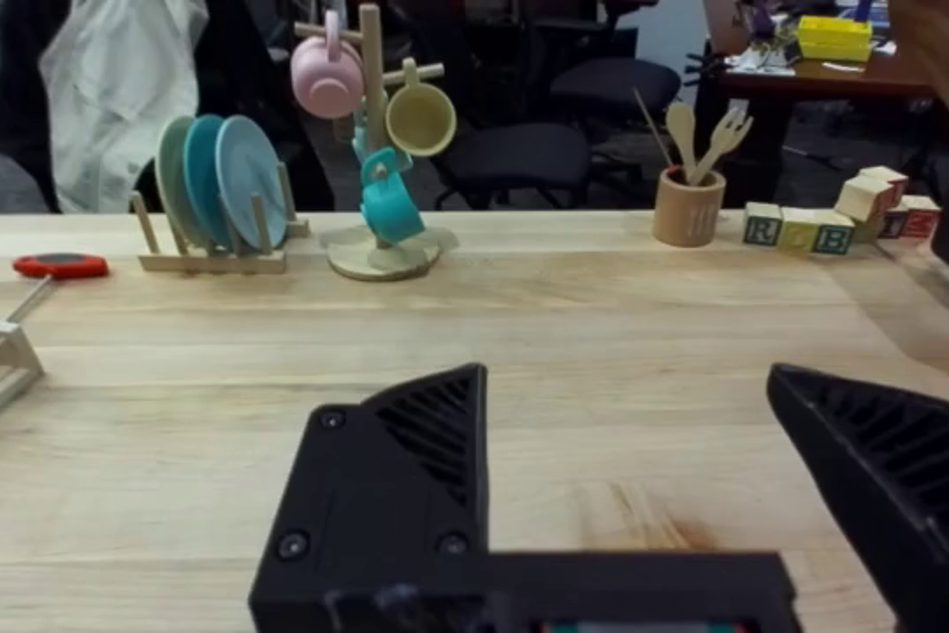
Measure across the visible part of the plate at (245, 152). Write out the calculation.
Real size ≈ 11.5 cm
Opposite edges: (239, 117), (259, 247)
Apparent size = sqrt((259 - 239)^2 + (247 - 117)^2) = 132 px
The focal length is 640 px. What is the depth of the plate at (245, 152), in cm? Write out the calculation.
Depth = focal length * real size / apparent size = 640 * 11.5 / 132 = 55.8 cm
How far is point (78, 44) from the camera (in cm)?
125.2
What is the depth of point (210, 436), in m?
0.41
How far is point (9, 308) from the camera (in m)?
0.53
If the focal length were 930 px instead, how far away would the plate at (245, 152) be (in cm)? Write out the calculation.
Depth = focal length * real size / apparent size = 930 * 11.5 / 132 = 81.0 cm
